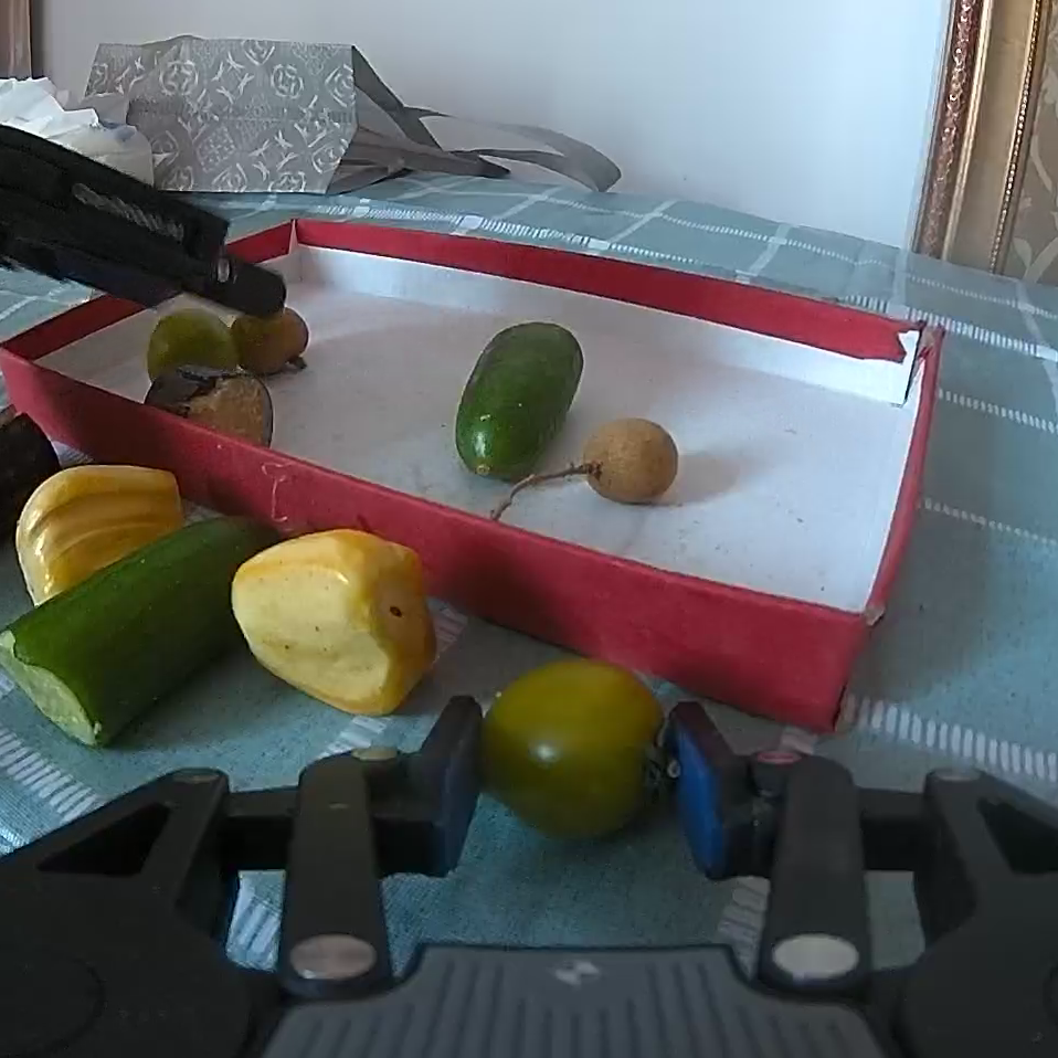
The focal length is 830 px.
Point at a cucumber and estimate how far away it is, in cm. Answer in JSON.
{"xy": [141, 625], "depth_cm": 15.7}
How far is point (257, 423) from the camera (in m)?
0.235
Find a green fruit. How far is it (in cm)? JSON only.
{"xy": [571, 736], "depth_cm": 12.4}
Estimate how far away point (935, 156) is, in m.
0.575
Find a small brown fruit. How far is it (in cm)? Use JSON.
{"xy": [632, 456], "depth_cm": 23.4}
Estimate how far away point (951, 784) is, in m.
0.083
